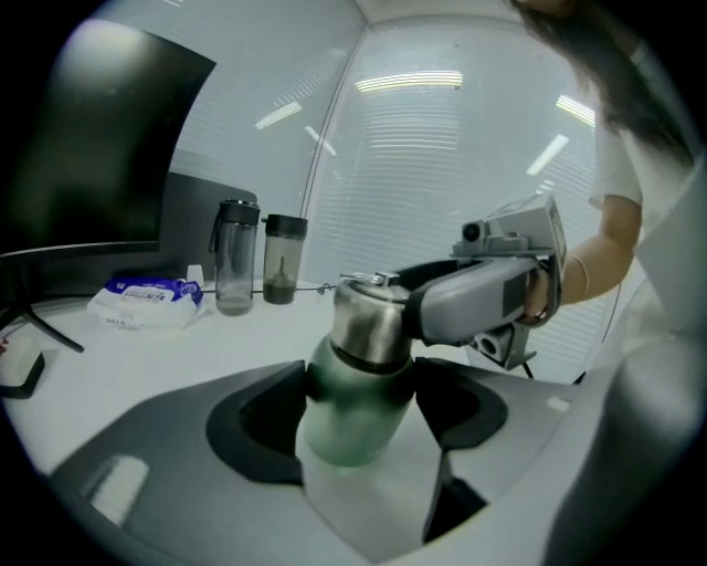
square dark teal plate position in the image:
Not in the image
